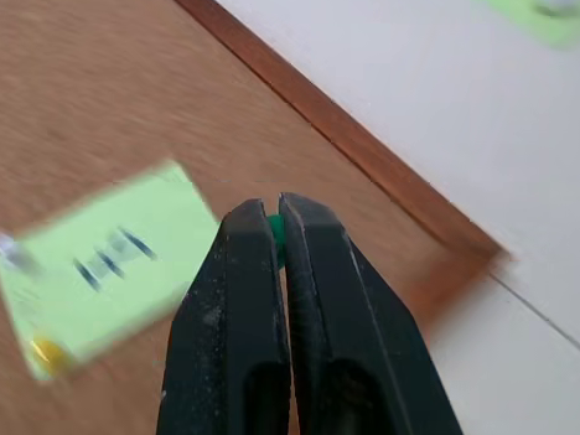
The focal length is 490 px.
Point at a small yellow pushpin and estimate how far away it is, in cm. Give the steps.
Pixel: (53, 360)
Edges: (34, 340), (64, 369)
Size in the image = sqrt((64 - 34)^2 + (369 - 340)^2) = 42 px
Real size ≈ 1.4 cm
Depth = focal length * real size / size in the image = 490 * 1.4 / 42 = 16.3 cm
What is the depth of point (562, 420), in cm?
15.8
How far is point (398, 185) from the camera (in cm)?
20.3
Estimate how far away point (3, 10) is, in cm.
24.9
